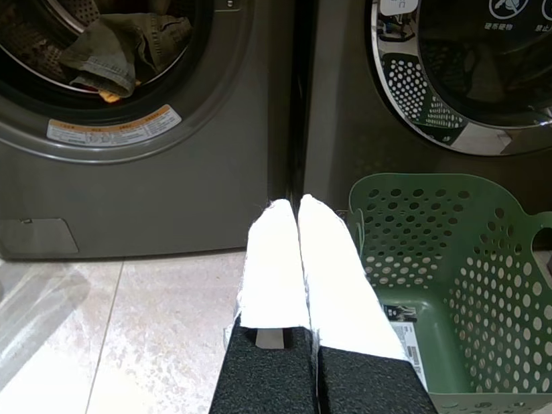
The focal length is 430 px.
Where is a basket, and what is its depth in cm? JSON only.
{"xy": [473, 289], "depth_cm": 78.5}
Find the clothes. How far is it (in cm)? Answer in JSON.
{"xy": [118, 47], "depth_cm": 77.1}
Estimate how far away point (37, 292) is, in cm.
95.3
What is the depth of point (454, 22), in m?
0.610
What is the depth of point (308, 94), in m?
0.735
